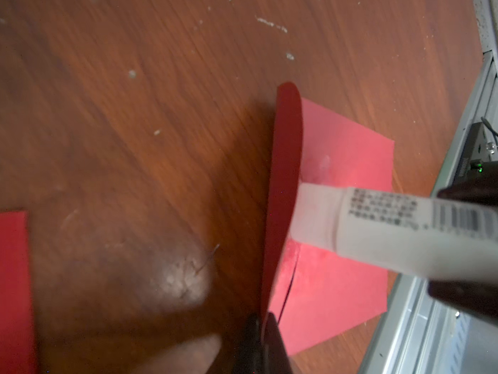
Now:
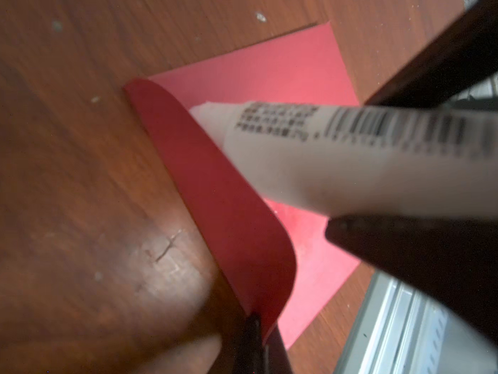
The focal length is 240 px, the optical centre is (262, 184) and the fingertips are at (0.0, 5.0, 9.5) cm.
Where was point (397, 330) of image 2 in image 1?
[413, 353]
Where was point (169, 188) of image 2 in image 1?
[211, 207]
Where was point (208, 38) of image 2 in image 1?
[246, 77]
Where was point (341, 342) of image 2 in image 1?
[358, 360]
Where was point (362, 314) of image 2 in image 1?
[377, 335]
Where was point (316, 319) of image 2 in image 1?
[335, 336]
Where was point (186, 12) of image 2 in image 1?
[229, 57]
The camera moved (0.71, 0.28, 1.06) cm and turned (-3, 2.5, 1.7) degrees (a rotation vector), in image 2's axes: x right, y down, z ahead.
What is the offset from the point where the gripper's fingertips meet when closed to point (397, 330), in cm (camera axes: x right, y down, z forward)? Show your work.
Match in image 1: (413, 353)
Lens distortion: small
With the camera's turn undone = (413, 353) rotated by (3, -2.5, -1.7) degrees = (399, 327)
Disparity in y = 327 - 330 = -3 px, too small to triangulate
Depth by eye ≈ 17.9 cm
Right of the camera ≈ 10.1 cm
Down from the camera ≈ 10.2 cm
From the fingertips = (right, down, depth) - fingertips = (10.1, 10.2, 17.9) - (0.0, 5.0, 9.5) = (10.1, 5.2, 8.4) cm
Would closing now pinch that exact spot? no
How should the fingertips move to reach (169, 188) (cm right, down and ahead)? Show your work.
Match in image 1: (211, 207)
Lens distortion: small
With the camera's turn undone = (211, 207) rotated by (3, -2.5, -1.7) degrees = (201, 196)
Disparity in x = 201 - 169 = 32 px
Pixels from centre = 201 - 262 = -61 px
Depth = (focal length × move right - pixels from centre × move ahead) / disparity = (240 × 0.71 - (-61) × 1.06) / 32 = (170.4 - (-64.66)) / 32 = 235.06 / 32 = 7.3 cm
Right of the camera = (x - centre x) × depth / focal length = (169 - 262) × 7.3 / 240 = -2.8 cm
Down from the camera = (y - centre y) × depth / focal length = (188 - 184) × 7.3 / 240 = 0.1 cm
From the fingertips = (right, down, depth) - fingertips = (-2.8, 0.1, 7.3) - (0.0, 5.0, 9.5) = (-2.8, -4.9, -2.2) cm
Would closing now pinch that exact spot? no
